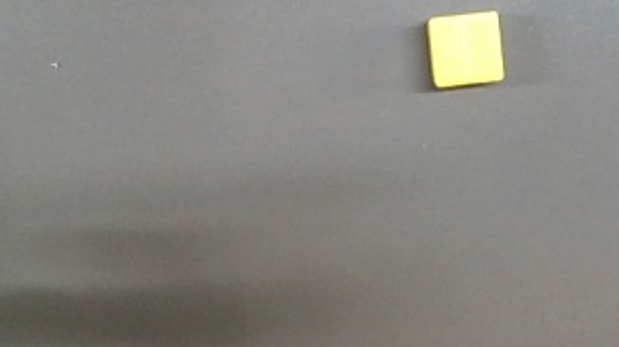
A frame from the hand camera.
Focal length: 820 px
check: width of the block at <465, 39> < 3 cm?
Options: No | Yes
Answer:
No
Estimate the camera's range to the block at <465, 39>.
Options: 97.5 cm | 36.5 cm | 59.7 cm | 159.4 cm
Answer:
59.7 cm
